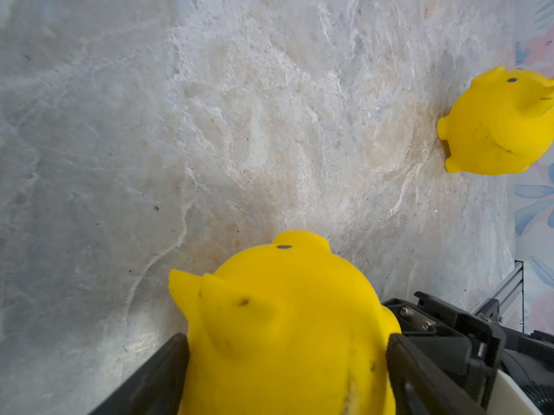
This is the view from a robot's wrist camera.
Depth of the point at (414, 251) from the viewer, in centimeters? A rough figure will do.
The point at (414, 251) sits 28cm from the camera.
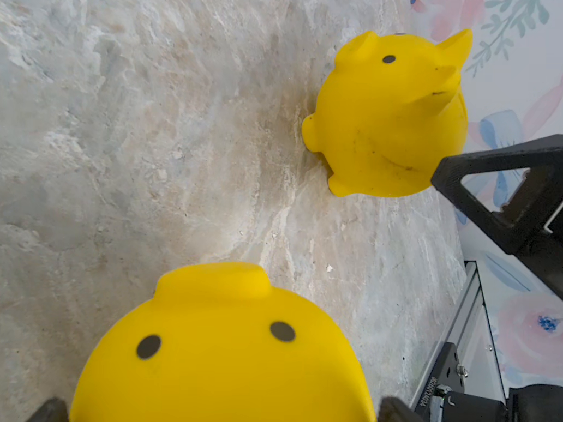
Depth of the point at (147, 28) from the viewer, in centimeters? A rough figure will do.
The point at (147, 28) sits 19cm from the camera.
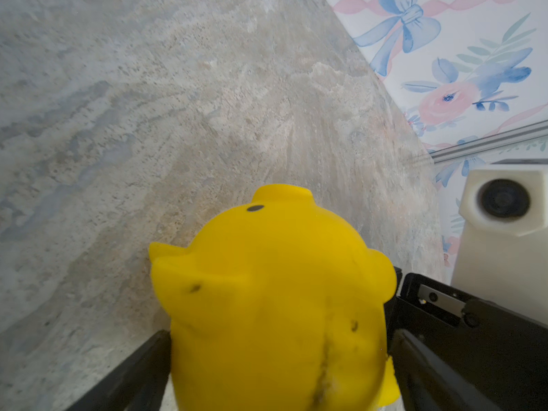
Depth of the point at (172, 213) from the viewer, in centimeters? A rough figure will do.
The point at (172, 213) sits 14cm from the camera.
